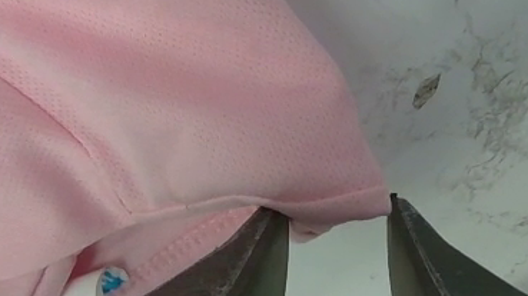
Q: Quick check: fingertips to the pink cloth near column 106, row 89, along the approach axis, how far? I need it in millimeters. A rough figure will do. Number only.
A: 20
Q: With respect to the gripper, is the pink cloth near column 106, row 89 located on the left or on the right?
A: left
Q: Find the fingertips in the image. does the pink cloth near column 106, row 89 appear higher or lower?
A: higher
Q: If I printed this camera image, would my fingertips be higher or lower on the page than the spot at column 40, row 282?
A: higher
